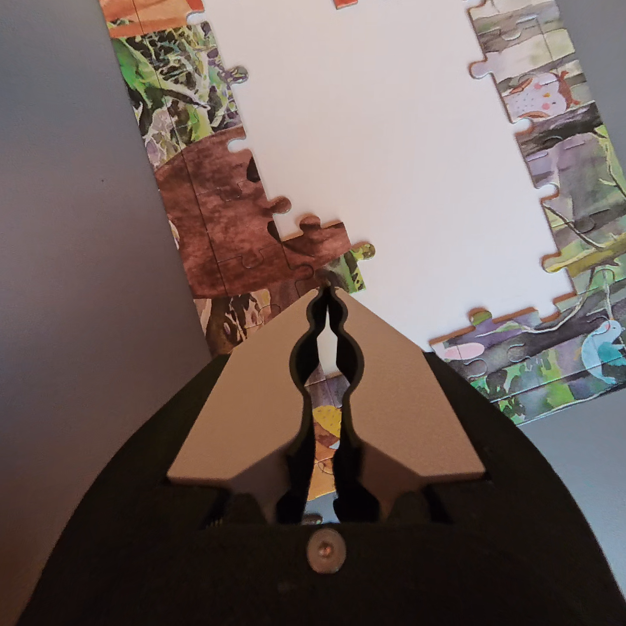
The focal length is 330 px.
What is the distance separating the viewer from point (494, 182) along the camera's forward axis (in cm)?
16.2

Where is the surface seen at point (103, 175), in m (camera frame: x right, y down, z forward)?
(-0.101, -0.067, 0.170)

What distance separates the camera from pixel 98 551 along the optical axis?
0.181 feet

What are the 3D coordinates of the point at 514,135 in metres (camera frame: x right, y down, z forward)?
(0.102, -0.089, 0.163)

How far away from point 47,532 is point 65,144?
0.183m

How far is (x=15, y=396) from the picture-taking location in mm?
163

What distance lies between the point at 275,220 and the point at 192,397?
105 mm

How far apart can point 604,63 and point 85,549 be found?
27.2 cm

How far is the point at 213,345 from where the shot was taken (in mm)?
161

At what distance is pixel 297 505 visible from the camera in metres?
0.152

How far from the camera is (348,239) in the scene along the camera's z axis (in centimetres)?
16.2

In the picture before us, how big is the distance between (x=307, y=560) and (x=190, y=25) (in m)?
0.229

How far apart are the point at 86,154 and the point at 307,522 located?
20.6 cm

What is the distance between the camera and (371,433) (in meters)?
0.071

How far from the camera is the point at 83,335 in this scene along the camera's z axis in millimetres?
164

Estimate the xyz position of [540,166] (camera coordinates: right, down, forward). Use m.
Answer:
(0.114, -0.073, 0.160)

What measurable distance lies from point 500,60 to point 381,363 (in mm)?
178

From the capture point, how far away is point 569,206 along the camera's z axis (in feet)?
0.518
